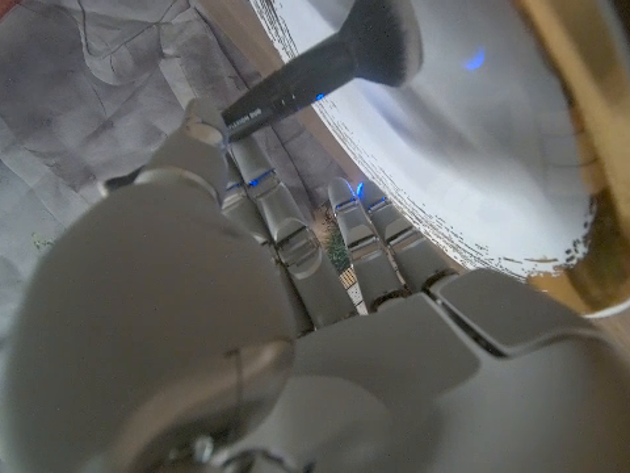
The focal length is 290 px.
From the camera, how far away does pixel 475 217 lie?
17.8cm

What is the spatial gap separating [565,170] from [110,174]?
2.226ft

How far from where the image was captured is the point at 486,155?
0.125 meters

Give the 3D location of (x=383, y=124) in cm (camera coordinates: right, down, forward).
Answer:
(4.9, -7.3, 20.6)

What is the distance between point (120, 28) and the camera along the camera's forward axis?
55.9cm

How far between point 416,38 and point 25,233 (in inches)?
29.82

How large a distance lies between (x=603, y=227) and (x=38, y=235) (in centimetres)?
79.2

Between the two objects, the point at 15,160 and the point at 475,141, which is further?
the point at 15,160

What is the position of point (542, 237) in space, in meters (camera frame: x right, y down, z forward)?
(0.104, 0.000, 0.126)

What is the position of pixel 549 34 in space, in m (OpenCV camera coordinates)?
(0.049, -0.038, 0.058)

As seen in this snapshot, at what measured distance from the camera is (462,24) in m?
0.087

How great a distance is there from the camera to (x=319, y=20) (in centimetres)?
18.0

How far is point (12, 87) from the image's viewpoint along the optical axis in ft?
1.870

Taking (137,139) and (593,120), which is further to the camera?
(137,139)

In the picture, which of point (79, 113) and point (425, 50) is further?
point (79, 113)

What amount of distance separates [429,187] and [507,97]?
4.76 inches

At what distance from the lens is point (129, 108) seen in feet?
1.847

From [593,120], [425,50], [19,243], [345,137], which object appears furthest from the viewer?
[19,243]

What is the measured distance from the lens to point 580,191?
0.291 feet

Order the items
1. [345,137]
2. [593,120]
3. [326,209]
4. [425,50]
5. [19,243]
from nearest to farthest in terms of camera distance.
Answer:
[593,120]
[425,50]
[345,137]
[326,209]
[19,243]

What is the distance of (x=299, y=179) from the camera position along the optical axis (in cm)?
54.9

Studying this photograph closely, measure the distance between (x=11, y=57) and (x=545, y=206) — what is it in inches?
32.52

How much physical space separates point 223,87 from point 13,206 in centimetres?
43.7
